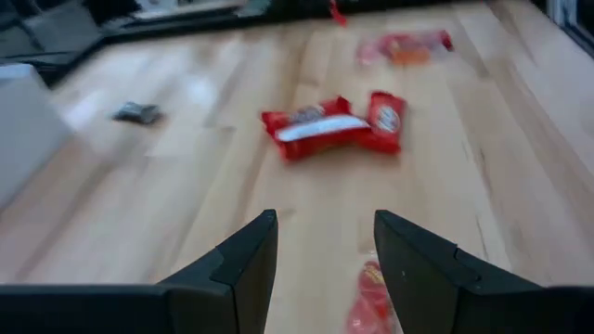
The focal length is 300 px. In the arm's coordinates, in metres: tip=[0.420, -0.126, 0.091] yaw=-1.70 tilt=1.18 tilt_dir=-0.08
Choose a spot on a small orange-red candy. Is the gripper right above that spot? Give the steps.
Small orange-red candy: at (373, 297)
Spot straight below the gripper: (337, 320)
Error right in the image ≈ 0.023 m
Error up in the image ≈ 0.011 m
Image right, in the arm's axes = (cos(yaw), sin(yaw)) = (cos(-1.70), sin(-1.70)) = (-0.129, -0.992)
Image up, in the arm's axes = (-sin(yaw), cos(yaw)) = (0.992, -0.129)
Move = error right × image right + error up × image up = 0.023 × (-0.129, -0.992) + 0.011 × (0.992, -0.129) = (0.008, -0.024) m
New position = tip + move = (0.420, -0.126) + (0.008, -0.024) = (0.428, -0.150) m
Distance to move = √(0.008² + (-0.024)²) = 0.025 m
Lined up (within 0.02 m)? 0.025 ≥ 0.02, so no
